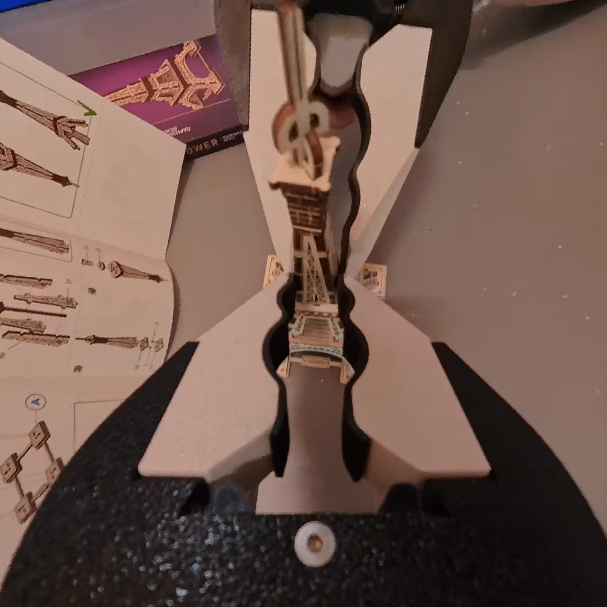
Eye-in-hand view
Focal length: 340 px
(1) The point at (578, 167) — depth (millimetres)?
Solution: 248
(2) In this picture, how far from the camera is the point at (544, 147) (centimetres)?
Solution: 25.5
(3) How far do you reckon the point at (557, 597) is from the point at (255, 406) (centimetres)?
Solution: 5.8
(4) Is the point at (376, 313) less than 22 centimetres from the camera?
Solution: Yep.
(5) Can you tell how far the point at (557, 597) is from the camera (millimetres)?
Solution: 42
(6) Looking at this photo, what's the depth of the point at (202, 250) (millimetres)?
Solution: 248
